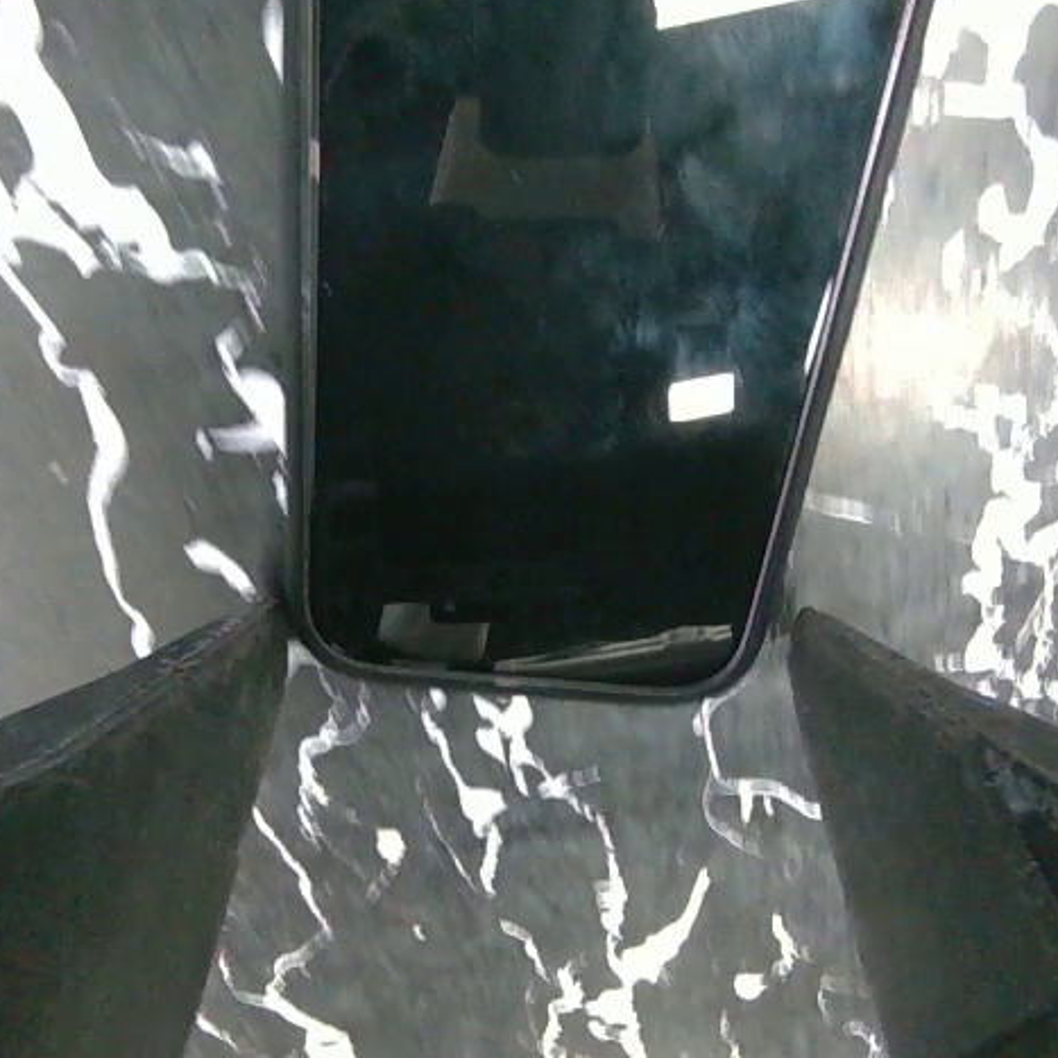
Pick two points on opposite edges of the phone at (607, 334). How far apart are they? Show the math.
Physical size ≈ 8.1 cm
Edge pixels: (300, 334), (846, 334)
Size in the image = 846 - 300 = 546 px
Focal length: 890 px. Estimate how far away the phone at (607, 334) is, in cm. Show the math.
Distance = focal length * physical size / size in the image = 890 * 8.1 / 546 = 13.2 cm
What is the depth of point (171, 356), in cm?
13.1
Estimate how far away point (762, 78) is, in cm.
11.6
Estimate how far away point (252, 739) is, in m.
0.14
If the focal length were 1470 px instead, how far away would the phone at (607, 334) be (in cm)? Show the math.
Distance = focal length * physical size / size in the image = 1470 * 8.1 / 546 = 21.8 cm
